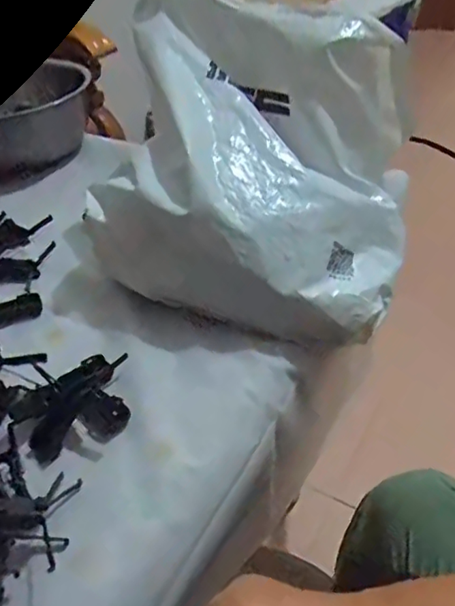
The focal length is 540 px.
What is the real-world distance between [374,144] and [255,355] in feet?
0.817

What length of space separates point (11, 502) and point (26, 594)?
0.053 meters

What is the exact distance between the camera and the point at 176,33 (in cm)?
52.3

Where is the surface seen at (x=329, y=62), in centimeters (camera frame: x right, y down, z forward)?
(9.0, -21.3, 48.5)

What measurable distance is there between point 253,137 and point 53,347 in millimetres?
254

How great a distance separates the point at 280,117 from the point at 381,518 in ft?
1.235

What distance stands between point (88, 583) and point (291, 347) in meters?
0.238

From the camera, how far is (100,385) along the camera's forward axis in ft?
1.410

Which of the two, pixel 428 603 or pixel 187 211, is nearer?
pixel 428 603

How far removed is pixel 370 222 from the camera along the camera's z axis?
48.8 cm

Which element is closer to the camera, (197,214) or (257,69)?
(197,214)

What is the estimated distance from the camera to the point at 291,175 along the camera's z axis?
0.468 metres

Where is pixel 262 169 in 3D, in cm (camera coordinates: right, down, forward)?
(3.0, -11.4, 46.5)

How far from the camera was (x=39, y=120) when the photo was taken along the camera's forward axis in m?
0.736

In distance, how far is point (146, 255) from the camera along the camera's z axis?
483 mm

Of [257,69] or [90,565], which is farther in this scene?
[257,69]

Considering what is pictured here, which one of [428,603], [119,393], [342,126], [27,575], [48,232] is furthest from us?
[48,232]

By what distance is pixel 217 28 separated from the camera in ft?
1.726

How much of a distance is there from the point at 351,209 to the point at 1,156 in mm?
458

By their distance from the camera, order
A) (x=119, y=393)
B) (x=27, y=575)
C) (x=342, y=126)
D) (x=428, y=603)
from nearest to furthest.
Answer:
(x=428, y=603) < (x=27, y=575) < (x=119, y=393) < (x=342, y=126)

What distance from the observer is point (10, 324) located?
49.5cm

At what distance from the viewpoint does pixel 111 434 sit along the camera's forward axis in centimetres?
40.0

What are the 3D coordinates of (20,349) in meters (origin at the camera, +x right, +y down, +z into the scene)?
(-0.179, 0.040, 0.475)
